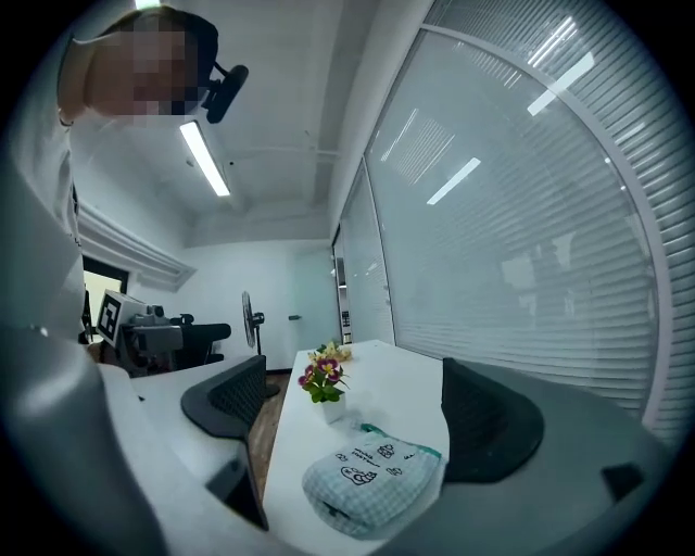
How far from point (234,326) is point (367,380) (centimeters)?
280.1 centimeters
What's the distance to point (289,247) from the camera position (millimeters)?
2957 millimeters
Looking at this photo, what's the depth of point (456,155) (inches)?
17.6 inches
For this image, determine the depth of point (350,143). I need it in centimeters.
154.8 centimeters
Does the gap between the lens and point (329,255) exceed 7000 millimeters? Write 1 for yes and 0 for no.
0
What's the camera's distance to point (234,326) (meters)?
2.413 meters
